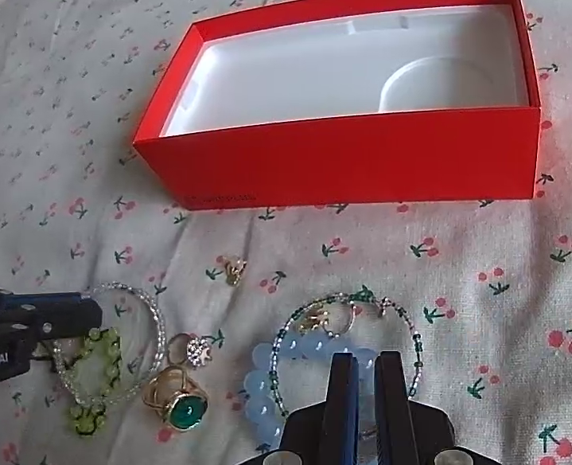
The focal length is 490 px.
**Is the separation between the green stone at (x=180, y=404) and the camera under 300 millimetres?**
yes

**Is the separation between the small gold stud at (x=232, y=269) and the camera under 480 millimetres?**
yes

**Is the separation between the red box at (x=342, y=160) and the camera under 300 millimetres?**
yes

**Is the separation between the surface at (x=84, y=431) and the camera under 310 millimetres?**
yes

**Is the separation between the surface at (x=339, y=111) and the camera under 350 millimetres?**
yes

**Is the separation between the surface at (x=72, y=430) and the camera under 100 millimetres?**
no

